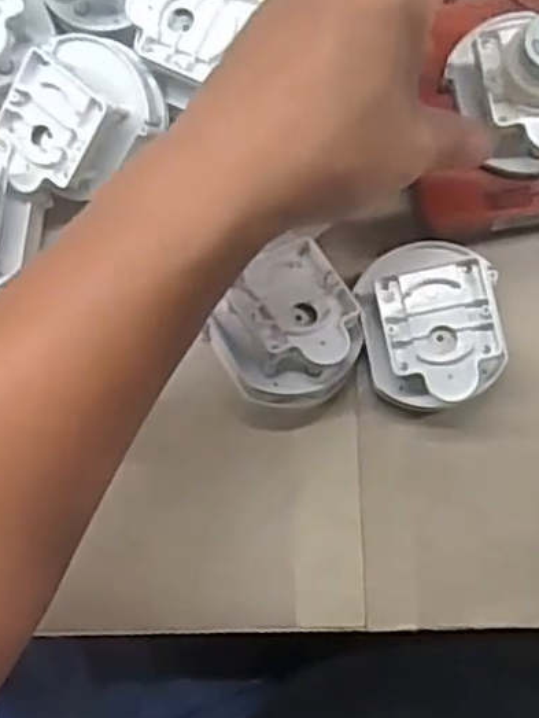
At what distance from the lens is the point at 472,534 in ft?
1.202

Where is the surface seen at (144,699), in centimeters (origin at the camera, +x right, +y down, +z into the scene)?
(-7.9, 21.5, 51.5)

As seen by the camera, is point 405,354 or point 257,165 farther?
point 405,354

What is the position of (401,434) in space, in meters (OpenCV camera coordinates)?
(0.059, 0.034, 0.375)

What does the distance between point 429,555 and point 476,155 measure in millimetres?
171

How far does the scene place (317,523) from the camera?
0.374m

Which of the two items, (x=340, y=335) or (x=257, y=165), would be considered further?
(x=340, y=335)

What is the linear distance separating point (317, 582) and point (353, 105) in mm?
211

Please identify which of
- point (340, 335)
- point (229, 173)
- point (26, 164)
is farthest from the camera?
point (26, 164)

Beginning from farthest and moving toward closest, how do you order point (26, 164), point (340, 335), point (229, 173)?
1. point (26, 164)
2. point (340, 335)
3. point (229, 173)

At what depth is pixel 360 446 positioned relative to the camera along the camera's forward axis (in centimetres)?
37.6

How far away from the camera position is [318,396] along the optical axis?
1.156 feet

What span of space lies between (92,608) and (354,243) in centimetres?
20.4

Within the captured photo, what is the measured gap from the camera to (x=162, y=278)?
0.245 metres

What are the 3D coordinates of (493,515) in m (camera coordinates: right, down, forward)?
(0.099, 0.070, 0.366)

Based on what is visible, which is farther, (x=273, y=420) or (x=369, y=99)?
(x=273, y=420)

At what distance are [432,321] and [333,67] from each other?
12.1 cm

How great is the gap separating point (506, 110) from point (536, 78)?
0.059 ft

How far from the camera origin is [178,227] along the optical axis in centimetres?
24.3

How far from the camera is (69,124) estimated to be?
35.7 cm

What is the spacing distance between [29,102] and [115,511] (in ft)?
0.597

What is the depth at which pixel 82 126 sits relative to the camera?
356 mm

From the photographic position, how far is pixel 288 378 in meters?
0.350
